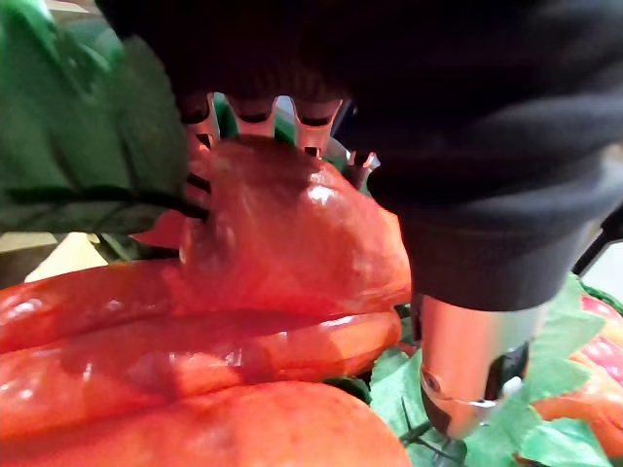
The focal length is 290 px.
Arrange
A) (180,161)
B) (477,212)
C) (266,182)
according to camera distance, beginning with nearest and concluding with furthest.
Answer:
(477,212)
(180,161)
(266,182)

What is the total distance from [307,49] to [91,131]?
0.202ft

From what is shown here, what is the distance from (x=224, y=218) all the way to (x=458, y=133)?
0.103m

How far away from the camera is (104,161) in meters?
0.086

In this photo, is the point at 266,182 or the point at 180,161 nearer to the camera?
the point at 180,161

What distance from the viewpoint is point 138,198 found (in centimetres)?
9.8

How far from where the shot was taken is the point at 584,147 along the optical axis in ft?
0.203

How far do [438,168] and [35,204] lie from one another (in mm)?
107

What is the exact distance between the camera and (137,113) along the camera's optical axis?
8.4cm

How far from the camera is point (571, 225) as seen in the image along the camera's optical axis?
0.219ft

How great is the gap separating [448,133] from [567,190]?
1.14 inches

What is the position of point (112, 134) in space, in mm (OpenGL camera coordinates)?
(-58, 30, -83)

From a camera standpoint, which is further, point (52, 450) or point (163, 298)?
point (163, 298)

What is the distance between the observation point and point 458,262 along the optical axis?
0.081m

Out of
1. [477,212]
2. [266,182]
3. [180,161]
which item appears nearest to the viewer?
[477,212]

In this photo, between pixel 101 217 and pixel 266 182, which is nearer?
pixel 101 217

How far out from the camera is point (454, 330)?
0.097 metres

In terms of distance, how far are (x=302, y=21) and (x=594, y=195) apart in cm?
7.4

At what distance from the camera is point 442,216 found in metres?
0.072

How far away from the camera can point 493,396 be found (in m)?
0.110

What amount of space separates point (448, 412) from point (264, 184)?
12.6 cm

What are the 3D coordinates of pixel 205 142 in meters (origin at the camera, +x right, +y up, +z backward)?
(-0.054, 0.048, -0.143)

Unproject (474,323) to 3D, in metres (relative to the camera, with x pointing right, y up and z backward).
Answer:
(0.049, -0.025, -0.092)
